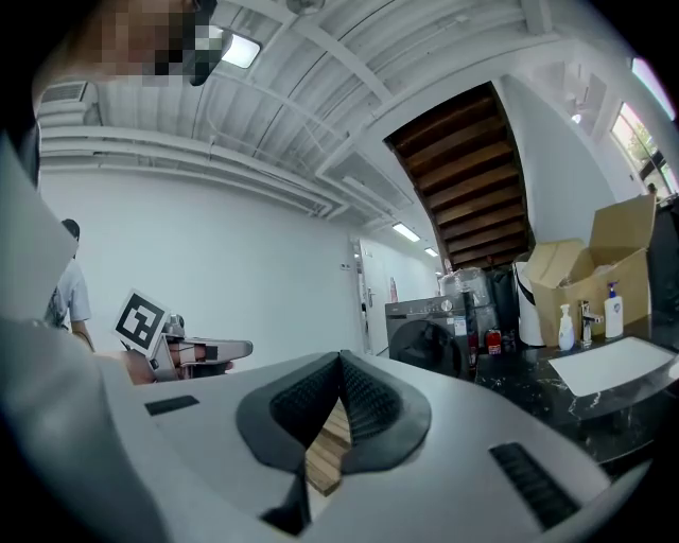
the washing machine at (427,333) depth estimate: 0.938 m
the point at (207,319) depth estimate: 1.142 m
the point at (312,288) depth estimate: 2.013 m
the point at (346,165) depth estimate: 1.795 m
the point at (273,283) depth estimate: 1.668 m
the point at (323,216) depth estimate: 2.404 m
